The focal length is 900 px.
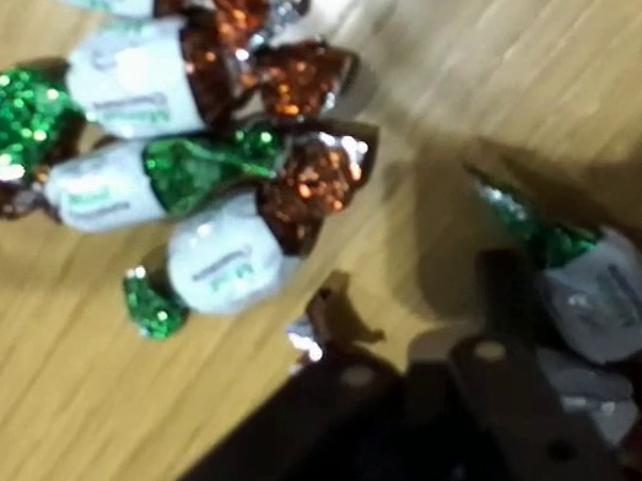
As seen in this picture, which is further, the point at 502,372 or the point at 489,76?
the point at 489,76

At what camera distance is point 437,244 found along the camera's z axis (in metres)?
0.171

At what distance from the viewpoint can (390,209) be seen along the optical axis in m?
0.169

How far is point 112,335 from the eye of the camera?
0.190 metres

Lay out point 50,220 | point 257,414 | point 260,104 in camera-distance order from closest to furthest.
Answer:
point 257,414
point 260,104
point 50,220

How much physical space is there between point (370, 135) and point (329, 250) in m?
0.027

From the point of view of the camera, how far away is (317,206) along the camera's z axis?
0.156 metres

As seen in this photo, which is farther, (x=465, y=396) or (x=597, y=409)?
(x=597, y=409)

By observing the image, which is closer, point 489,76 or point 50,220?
point 489,76

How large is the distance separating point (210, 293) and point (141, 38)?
4.5 centimetres

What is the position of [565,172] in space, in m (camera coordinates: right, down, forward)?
(0.045, -0.012, 0.160)

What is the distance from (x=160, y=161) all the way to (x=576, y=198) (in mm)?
74

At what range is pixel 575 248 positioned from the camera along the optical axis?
0.514 feet

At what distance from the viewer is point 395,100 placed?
159 mm

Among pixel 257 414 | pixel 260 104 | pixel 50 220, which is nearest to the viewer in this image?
pixel 257 414

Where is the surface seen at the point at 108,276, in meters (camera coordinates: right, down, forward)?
(-0.041, 0.007, 0.183)

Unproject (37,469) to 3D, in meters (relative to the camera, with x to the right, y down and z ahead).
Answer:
(-0.061, 0.050, 0.209)

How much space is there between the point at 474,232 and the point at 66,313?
3.29 inches

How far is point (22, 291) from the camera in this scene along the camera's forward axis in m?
0.189

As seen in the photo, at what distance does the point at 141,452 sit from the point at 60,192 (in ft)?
0.236

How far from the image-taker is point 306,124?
0.154m

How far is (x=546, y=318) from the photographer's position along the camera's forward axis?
0.169 meters
